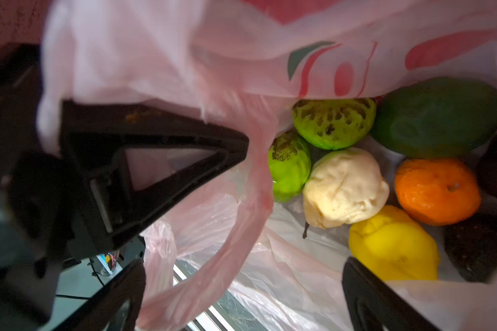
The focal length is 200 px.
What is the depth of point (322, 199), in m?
0.18
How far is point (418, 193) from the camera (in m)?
0.17
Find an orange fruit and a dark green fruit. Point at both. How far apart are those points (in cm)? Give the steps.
Orange fruit: pixel (436, 187), depth: about 16.7 cm
Dark green fruit: pixel (436, 118), depth: about 15.3 cm
Difference in the image plane: about 5.3 cm
Depth difference = 16.7 - 15.3 = 1.4 cm
Straight-line distance = sqrt(difference in the image plane^2 + depth difference^2) = sqrt(5.3^2 + 1.4^2) = 5.5 cm
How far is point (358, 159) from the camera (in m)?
0.18
